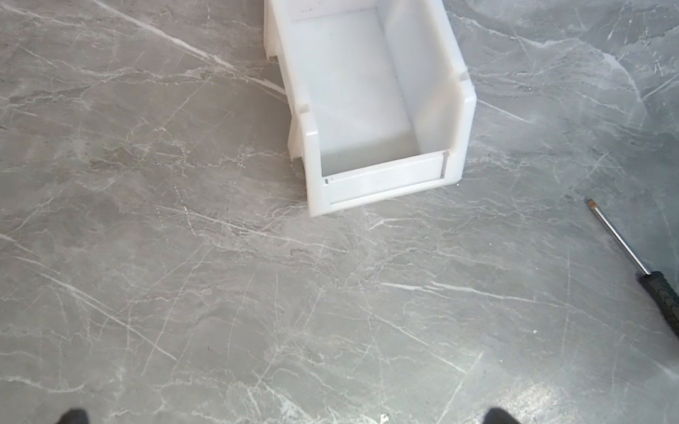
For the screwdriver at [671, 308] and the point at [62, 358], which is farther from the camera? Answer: screwdriver at [671, 308]
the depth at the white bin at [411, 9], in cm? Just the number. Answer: 31.5
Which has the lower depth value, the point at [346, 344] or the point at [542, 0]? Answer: point at [346, 344]
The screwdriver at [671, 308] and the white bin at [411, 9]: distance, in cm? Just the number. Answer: 30.3
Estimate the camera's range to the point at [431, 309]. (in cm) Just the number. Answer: 32.6
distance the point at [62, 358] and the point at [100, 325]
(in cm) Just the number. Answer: 3.2
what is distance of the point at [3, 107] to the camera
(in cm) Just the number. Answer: 29.4
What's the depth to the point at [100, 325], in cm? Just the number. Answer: 27.6
